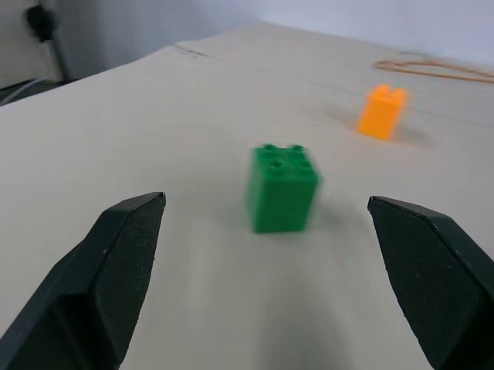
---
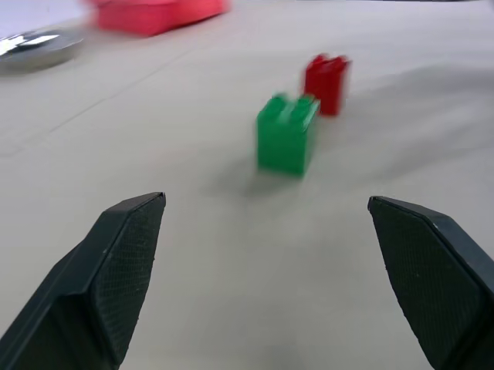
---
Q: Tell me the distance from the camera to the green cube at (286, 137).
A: The camera is 19.5 centimetres from the green cube at (286, 137).
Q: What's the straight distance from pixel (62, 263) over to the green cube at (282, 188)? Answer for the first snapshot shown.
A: It's about 10.3 centimetres.
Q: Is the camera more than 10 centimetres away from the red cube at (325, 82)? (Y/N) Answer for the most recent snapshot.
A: Y
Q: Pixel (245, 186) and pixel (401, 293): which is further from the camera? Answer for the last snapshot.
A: That's pixel (245, 186).
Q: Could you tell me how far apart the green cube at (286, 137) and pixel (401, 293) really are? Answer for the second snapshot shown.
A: Somewhere around 13.1 centimetres.
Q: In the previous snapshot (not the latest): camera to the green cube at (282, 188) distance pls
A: The camera is 14.8 centimetres from the green cube at (282, 188).
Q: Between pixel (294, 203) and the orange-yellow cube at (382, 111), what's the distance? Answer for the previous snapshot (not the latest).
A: Around 15.7 centimetres, point to point.
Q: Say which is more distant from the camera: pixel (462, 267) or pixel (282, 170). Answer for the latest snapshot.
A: I'd go with pixel (282, 170).
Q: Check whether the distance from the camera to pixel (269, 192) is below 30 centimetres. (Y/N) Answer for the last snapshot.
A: Y
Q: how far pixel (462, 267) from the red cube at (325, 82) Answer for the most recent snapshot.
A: Best guess: 22.5 centimetres.
